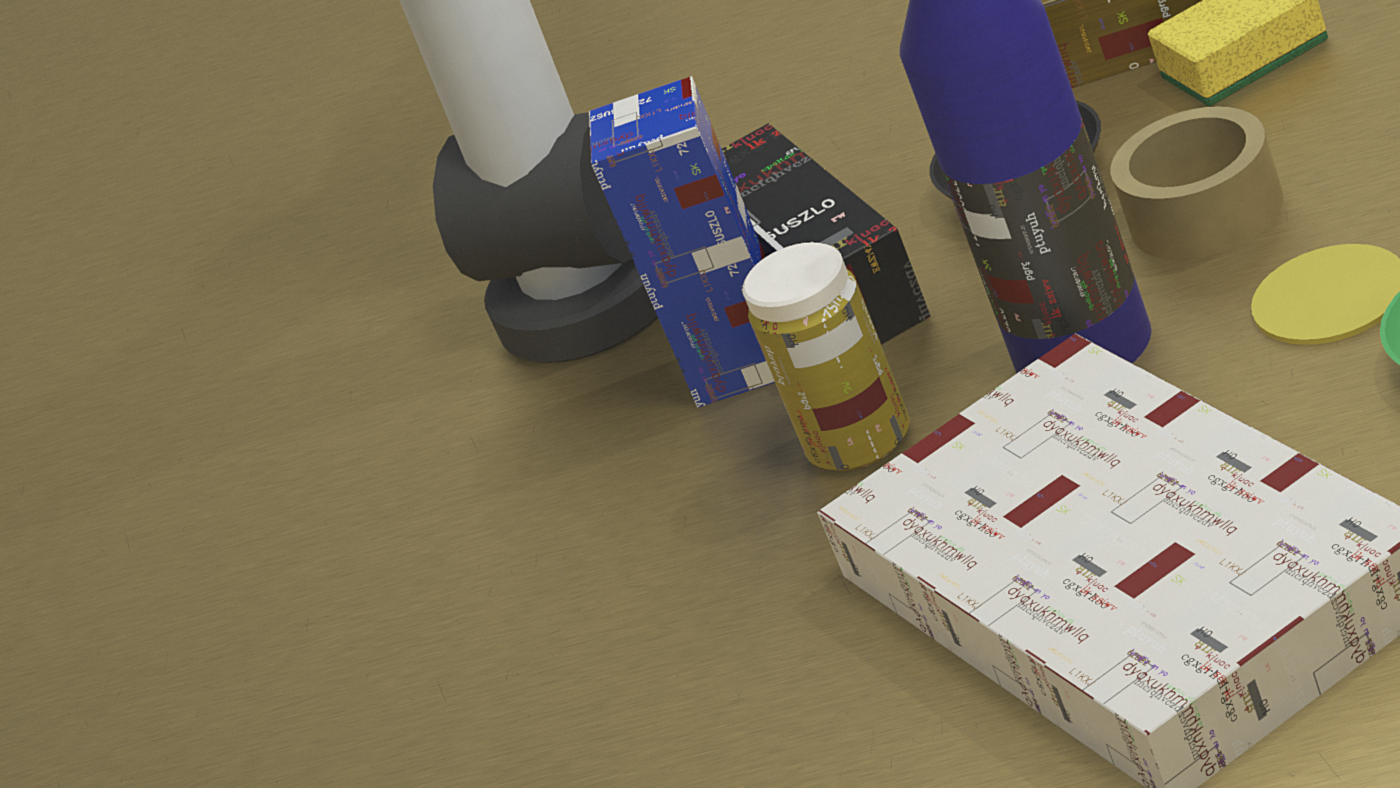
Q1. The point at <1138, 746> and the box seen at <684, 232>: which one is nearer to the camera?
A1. point at <1138, 746>

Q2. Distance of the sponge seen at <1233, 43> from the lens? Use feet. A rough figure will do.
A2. 7

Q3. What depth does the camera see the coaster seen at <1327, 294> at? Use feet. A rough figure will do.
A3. 7

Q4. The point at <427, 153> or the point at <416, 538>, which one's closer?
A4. point at <416, 538>

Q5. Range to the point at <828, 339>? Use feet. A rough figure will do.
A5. 6

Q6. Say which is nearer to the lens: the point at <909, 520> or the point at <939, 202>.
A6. point at <909, 520>

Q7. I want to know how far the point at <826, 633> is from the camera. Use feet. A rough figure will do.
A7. 6

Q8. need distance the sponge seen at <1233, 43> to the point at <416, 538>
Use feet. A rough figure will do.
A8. 2

